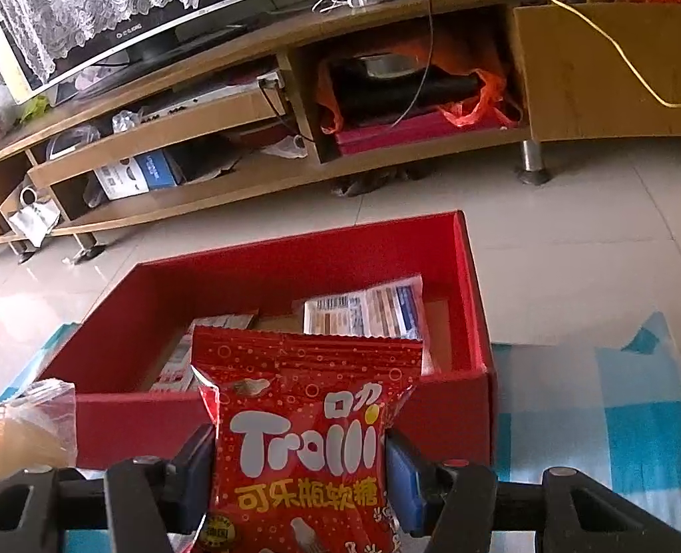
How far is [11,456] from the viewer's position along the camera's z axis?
0.485ft

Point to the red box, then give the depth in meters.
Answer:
[470, 294], 0.263 meters

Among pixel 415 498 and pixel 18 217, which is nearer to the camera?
pixel 415 498

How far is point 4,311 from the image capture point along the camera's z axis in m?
1.180

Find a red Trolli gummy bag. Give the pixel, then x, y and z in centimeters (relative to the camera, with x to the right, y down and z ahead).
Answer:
(307, 458), at (-0.8, 4.6, 11.9)

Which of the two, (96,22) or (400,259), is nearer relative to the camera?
(400,259)

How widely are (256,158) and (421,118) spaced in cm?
38.9

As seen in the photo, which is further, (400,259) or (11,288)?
(11,288)

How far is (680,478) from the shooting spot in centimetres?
19.6

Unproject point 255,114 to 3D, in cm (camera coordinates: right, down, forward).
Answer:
(-14.4, -28.7, 83.6)

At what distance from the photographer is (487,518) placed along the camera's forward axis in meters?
0.072

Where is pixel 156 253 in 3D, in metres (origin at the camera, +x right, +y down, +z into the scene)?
(-0.432, -0.058, 1.115)

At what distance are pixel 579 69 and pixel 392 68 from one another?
13.55 inches

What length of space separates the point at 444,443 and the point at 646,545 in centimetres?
17.7

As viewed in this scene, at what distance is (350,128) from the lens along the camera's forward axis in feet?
2.923

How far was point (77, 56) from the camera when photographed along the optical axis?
1032mm

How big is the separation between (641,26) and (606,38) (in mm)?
66

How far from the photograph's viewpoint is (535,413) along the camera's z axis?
0.260 meters

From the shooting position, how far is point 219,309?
42.3 centimetres
